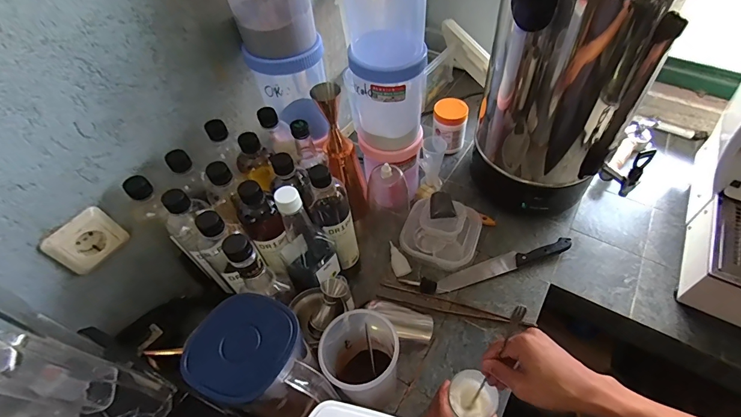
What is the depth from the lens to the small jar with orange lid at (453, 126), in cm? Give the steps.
Edge pixels: (450, 97), (450, 154)
Actual span across the line of sight ~ 14.0 cm
Span in the image = 154 - 97 = 57 px
Focal length ~ 370 px
Depth = focal length * actual span / span in the image = 370 * 14.0 / 57 = 90.9 cm
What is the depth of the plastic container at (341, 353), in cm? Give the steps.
Edge pixels: (363, 308), (363, 406)
Actual span across the line of sight ~ 14.6 cm
Span in the image = 406 - 308 = 98 px
Depth = focal length * actual span / span in the image = 370 * 14.6 / 98 = 55.1 cm
